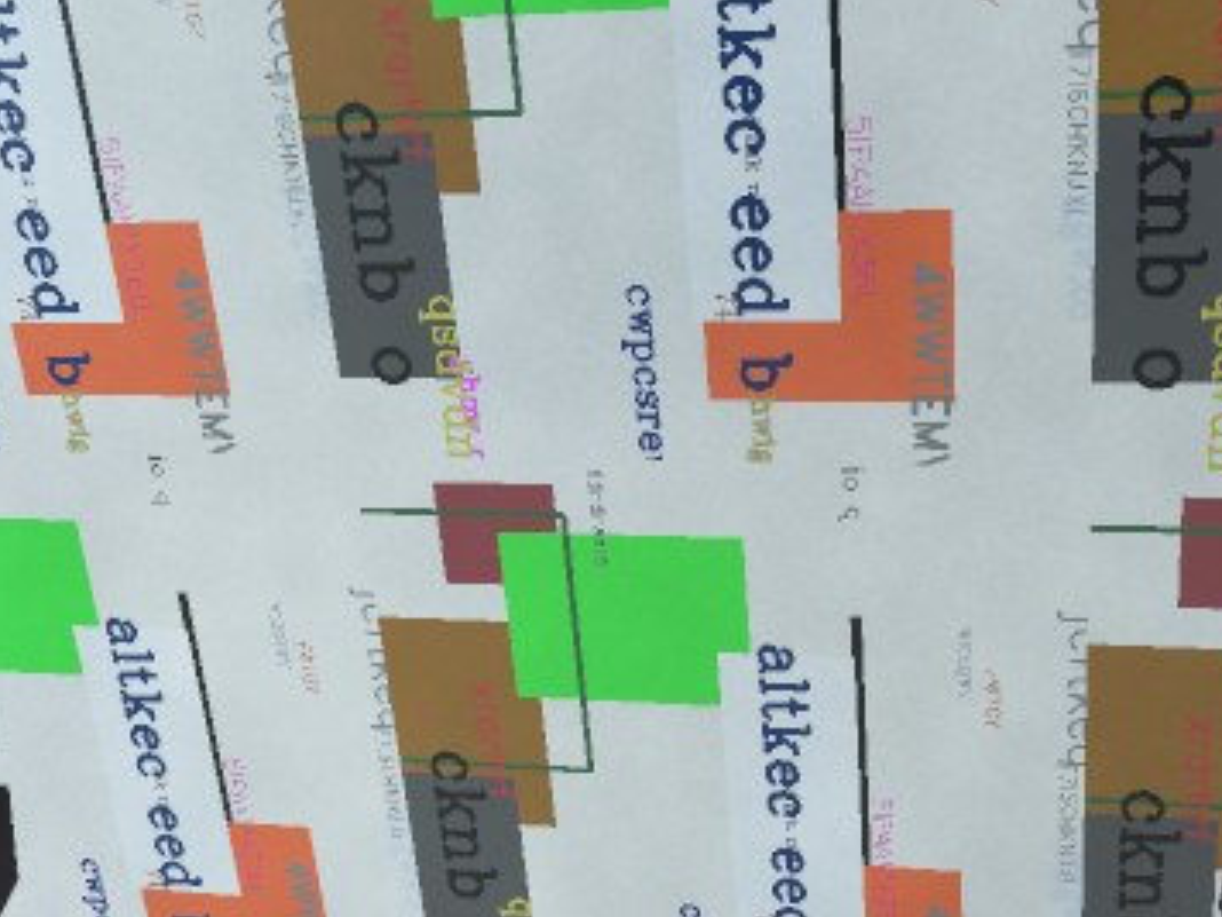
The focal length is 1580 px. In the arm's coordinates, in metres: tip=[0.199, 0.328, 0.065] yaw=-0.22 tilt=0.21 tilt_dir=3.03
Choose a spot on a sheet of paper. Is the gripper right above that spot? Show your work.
Sheet of paper: at (489, 434)
Going straight down, the gripper lands at: (741, 449)
Gap right in the picture ≈ -0.027 m
Gap up in the picture ≈ -0.003 m
Picture right, in the arm's axes = (cos(yaw), sin(yaw)) = (cos(-0.22), sin(-0.22)) = (0.976, -0.218)
Picture up, in the arm's axes = (-sin(yaw), cos(yaw)) = (0.218, 0.976)
Move = gap right × picture right + gap up × picture up = -0.027 × (0.976, -0.218) + (-0.003) × (0.218, 0.976) = (-0.027, 0.003) m
Target = tip + move = (0.199, 0.328) + (-0.027, 0.003) = (0.172, 0.331) m
Length of the move = √((-0.027)² + 0.003²) = 0.027 m
Lined up (within 0.02 m)? 0.027 ≥ 0.02, so no
